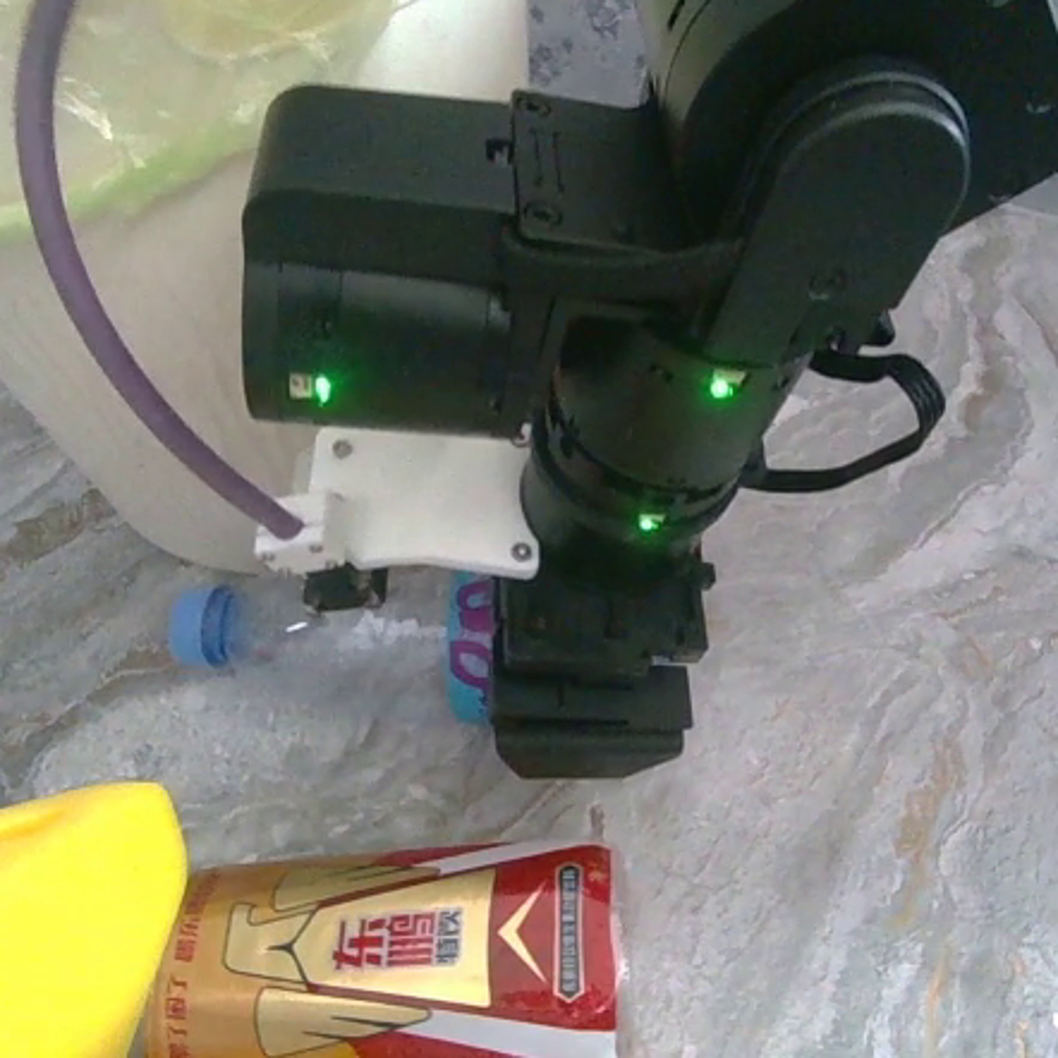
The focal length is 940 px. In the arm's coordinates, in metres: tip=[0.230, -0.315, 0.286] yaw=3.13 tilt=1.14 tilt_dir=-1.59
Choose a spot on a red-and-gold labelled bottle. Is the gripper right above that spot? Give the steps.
Red-and-gold labelled bottle: at (408, 951)
Spot straight below the gripper: below the image
Gap right in the image ~ -0.069 m
Gap up in the image ~ 0.037 m
Image right, in the arm's axes = (cos(yaw), sin(yaw)) = (cos(3.13), sin(3.13)) = (-1.000, 0.012)
Image up, in the arm's axes = (-sin(yaw), cos(yaw)) = (-0.012, -1.000)
Move = gap right * image right + gap up * image up = -0.069 * (-1.000, 0.012) + 0.037 * (-0.012, -1.000) = (0.069, -0.038) m
Target = tip + move = (0.230, -0.315) + (0.069, -0.038) = (0.299, -0.353) m
Distance to move = sqrt(0.069**2 + (-0.038)**2) = 0.079 m
Lined up (within 0.02 m)? 0.079 >= 0.02, so no
